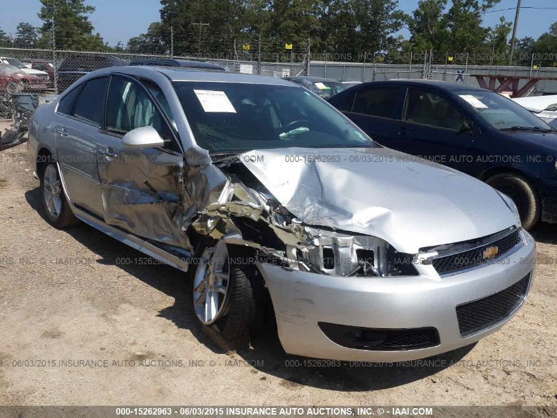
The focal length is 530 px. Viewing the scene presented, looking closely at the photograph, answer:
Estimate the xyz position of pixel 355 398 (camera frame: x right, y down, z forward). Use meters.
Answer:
(0.41, 1.02, 2.85)

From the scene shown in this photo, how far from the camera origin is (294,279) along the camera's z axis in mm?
2697

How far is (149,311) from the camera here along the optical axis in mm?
3792

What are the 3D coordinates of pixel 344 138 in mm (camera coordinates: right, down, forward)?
(514, -553, 4144)

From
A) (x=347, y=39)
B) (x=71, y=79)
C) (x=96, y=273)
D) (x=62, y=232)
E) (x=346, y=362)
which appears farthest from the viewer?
(x=347, y=39)

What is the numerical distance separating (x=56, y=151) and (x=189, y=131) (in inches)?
86.9

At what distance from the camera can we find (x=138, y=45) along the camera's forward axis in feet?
76.3

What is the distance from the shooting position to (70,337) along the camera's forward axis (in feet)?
11.2

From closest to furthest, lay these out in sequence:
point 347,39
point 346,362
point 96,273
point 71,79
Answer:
point 346,362, point 96,273, point 71,79, point 347,39

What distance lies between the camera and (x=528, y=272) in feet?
10.6

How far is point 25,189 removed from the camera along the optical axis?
719 cm

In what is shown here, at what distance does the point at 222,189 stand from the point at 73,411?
141 centimetres

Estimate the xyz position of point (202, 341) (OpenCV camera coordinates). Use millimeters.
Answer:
(-487, 847, 3379)

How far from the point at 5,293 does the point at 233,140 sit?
7.06ft

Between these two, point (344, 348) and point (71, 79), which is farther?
point (71, 79)

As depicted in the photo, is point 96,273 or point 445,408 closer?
point 445,408

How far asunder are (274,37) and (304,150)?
199 ft

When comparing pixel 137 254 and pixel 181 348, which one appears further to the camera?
pixel 137 254

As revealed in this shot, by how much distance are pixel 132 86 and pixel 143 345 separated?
6.97ft

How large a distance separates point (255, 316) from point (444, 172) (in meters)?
1.63

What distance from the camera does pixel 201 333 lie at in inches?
137

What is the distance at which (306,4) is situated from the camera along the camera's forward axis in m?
60.7

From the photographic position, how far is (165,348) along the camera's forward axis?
10.8 ft
